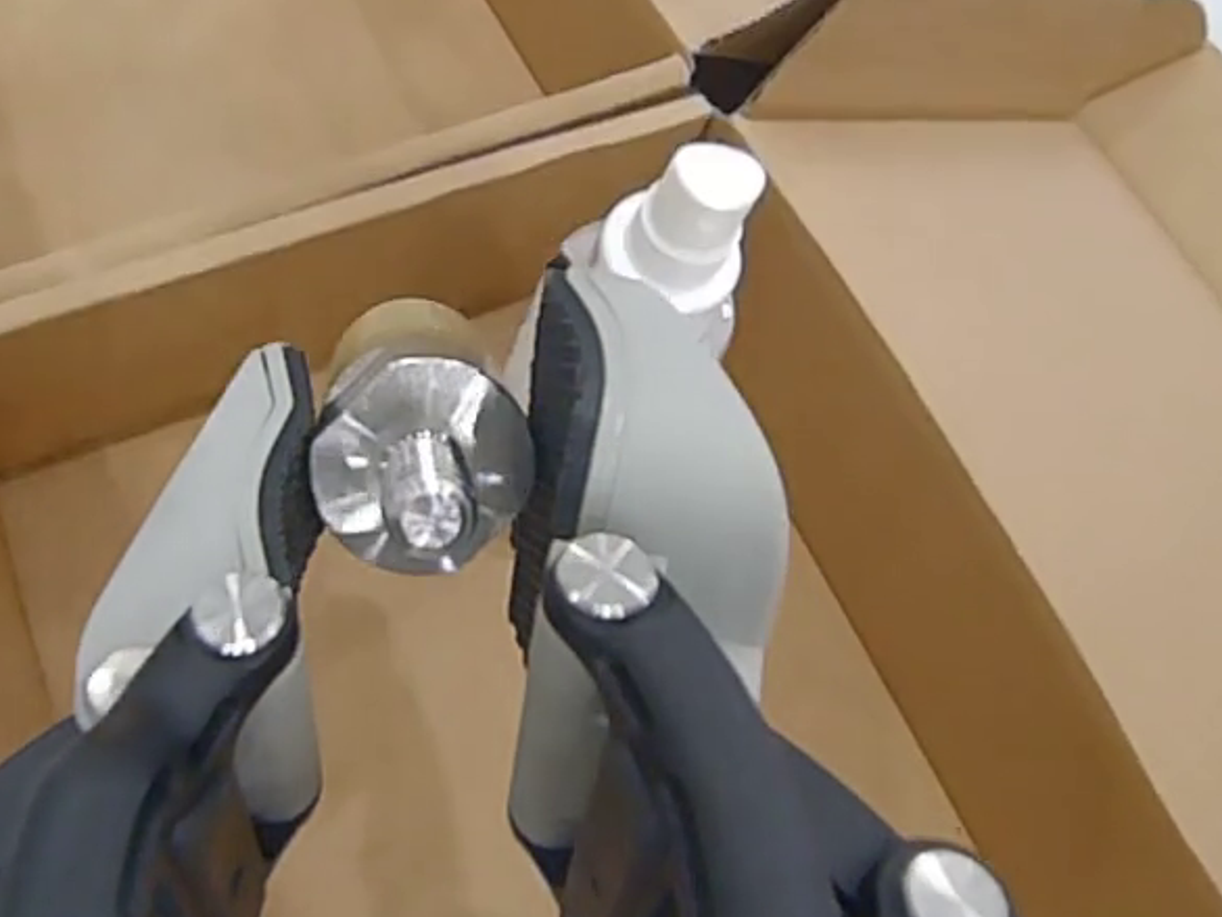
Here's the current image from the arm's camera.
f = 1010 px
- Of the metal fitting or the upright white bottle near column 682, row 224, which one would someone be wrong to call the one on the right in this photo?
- The metal fitting
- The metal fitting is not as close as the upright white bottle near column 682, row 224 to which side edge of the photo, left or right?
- Right
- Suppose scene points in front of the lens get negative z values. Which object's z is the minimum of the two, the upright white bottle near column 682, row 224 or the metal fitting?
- The upright white bottle
